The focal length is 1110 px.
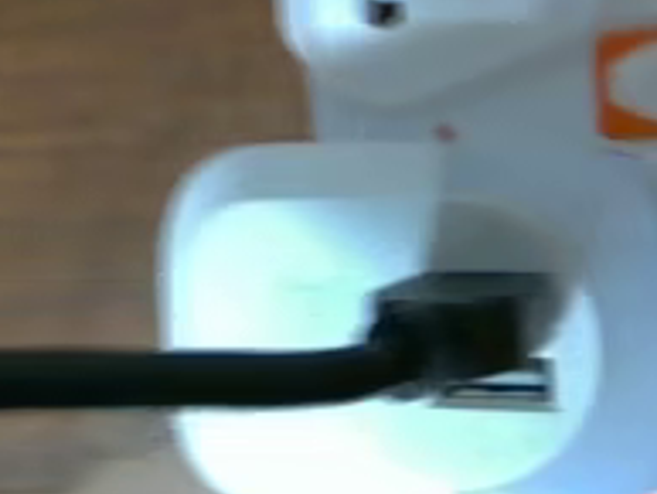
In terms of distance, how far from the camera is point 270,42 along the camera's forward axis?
0.670 ft

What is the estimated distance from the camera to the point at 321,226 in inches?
5.64

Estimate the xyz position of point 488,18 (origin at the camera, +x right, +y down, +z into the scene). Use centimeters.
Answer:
(2.2, -3.3, 16.4)

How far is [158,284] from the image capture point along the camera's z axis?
21.5cm

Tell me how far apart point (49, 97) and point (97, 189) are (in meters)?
0.02

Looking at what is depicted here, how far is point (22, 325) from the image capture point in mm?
224

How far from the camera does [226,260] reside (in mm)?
149

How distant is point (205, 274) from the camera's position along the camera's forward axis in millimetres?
151

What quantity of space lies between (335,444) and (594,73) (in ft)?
0.21

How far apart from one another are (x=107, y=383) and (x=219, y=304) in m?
0.06

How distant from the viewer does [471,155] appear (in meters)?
0.14

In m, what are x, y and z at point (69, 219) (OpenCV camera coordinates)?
(-0.052, -0.005, 0.219)

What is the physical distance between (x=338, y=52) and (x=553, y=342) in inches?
2.30

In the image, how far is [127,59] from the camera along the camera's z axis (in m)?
0.21

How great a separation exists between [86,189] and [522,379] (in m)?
0.11

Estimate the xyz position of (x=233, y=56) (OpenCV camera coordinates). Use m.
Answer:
(-0.018, -0.036, 0.206)

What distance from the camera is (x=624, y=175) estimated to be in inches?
5.66
